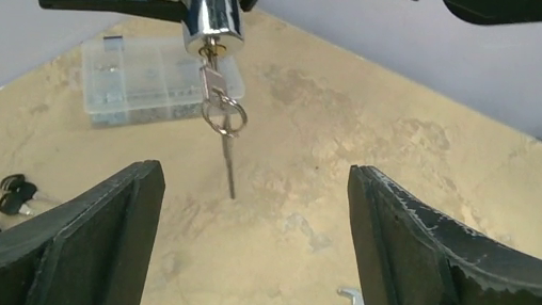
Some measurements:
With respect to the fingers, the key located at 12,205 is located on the left.
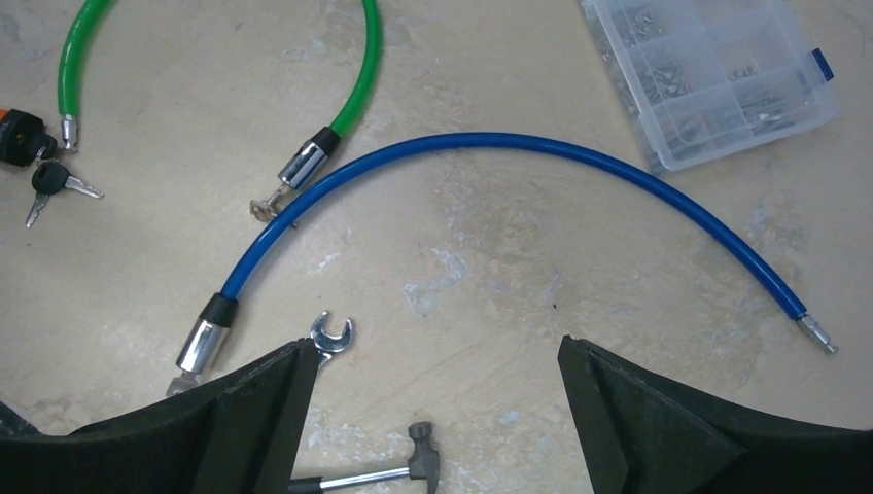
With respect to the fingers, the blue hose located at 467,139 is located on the right.
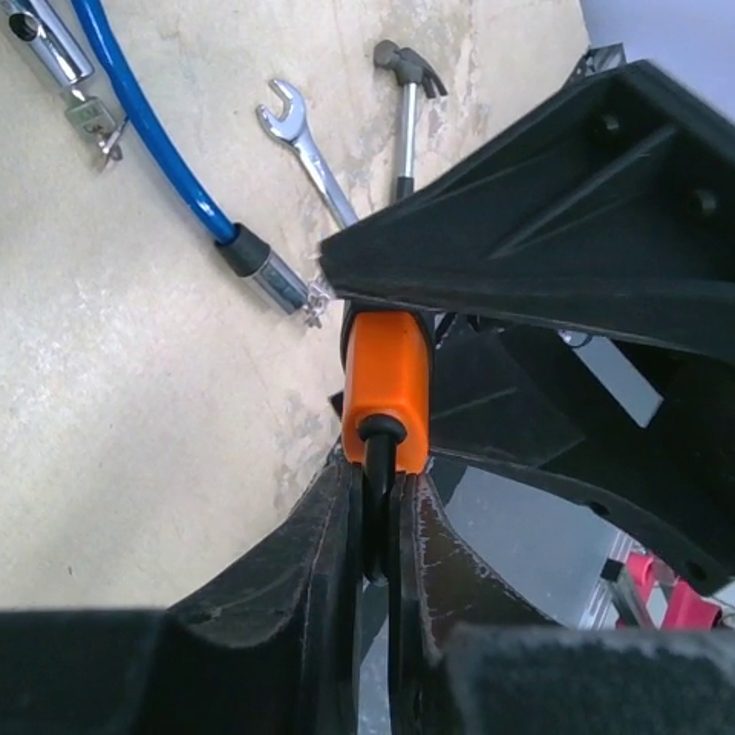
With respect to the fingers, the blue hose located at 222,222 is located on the left.
